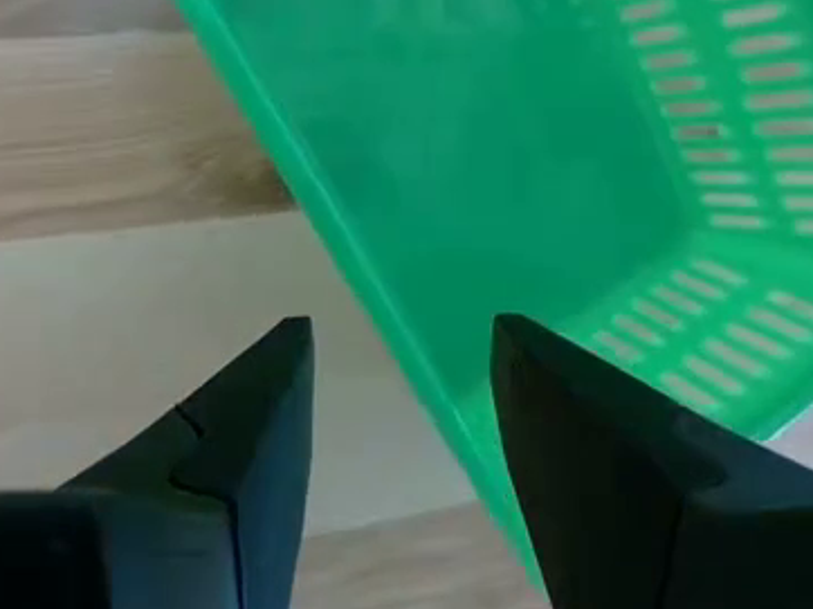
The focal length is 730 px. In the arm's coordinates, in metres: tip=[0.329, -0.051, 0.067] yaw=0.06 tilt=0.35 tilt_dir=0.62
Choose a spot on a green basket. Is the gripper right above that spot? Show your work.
Green basket: at (515, 5)
Spot straight below the gripper: (286, 253)
Offset right in the image ≈ 0.060 m
Offset up in the image ≈ 0.062 m
Image right, in the arm's axes = (cos(yaw), sin(yaw)) = (cos(0.06), sin(0.06)) = (0.998, 0.060)
Image up, in the arm's axes = (-sin(yaw), cos(yaw)) = (-0.060, 0.998)
Move = offset right * image right + offset up * image up = 0.060 * (0.998, 0.060) + 0.062 * (-0.060, 0.998) = (0.056, 0.065) m
New position = tip + move = (0.329, -0.051) + (0.056, 0.065) = (0.385, 0.014) m
Length of the move = sqrt(0.056^2 + 0.065^2) = 0.086 m
Lined up (within 0.02 m)? 0.086 >= 0.02, so no
